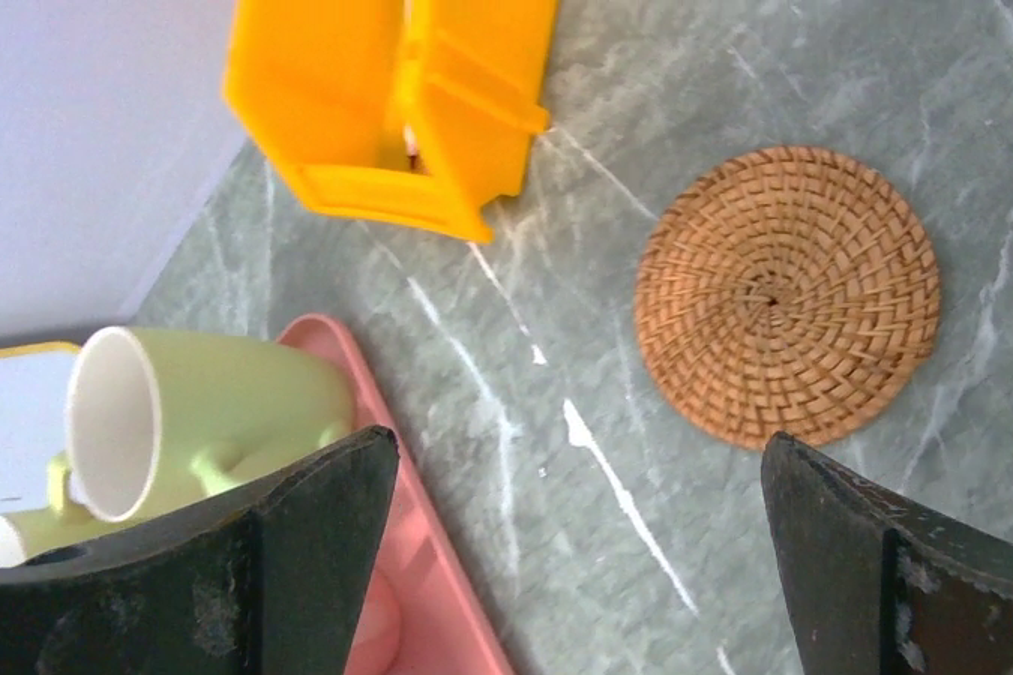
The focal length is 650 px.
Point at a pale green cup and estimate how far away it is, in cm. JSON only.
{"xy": [198, 408], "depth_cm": 26.1}
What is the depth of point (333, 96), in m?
0.309
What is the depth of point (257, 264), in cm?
39.4
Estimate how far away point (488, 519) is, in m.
0.298
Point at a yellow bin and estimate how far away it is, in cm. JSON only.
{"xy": [348, 71], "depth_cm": 31.4}
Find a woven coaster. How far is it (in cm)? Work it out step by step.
Location: (787, 293)
Edges: (675, 408), (893, 189)
Size in pixels = √((893 - 675)² + (408 - 189)²) = 309 px
Real size ≈ 10.5 cm
Depth = focal length · real size / size in pixels = 650 · 10.5 / 309 = 22.1 cm
